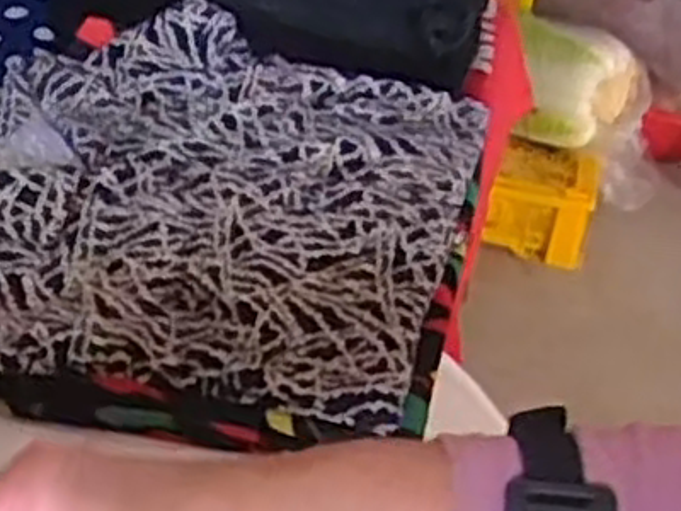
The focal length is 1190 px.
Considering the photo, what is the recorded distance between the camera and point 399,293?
0.643 meters

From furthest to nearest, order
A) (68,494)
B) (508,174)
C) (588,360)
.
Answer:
(508,174) > (588,360) > (68,494)

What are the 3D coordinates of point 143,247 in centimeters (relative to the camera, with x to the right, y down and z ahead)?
(-11.4, -0.4, 68.8)

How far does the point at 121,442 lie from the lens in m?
0.612

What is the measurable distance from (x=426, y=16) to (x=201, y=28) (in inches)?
6.34

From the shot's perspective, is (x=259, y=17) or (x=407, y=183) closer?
(x=407, y=183)

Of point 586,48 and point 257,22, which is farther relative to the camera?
point 586,48

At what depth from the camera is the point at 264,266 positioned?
2.180 ft

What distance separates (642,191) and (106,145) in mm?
827

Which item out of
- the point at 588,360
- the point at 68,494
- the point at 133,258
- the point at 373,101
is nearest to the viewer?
the point at 68,494

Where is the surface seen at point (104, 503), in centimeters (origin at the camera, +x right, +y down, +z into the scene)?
(-7.6, 7.9, 38.3)

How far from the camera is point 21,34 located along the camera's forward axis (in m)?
0.948

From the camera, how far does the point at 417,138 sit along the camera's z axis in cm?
77.2

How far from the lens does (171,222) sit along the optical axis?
2.315ft

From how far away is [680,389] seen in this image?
1.278 meters

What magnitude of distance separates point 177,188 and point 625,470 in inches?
15.92

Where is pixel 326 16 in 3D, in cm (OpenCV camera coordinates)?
(-1.1, -17.5, 87.1)

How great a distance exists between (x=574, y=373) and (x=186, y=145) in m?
0.617

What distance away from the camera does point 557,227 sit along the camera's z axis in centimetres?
134.2

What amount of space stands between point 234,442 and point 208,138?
0.817 ft

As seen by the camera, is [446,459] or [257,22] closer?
[446,459]

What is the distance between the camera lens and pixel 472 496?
39.0cm

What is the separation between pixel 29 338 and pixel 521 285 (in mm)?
752
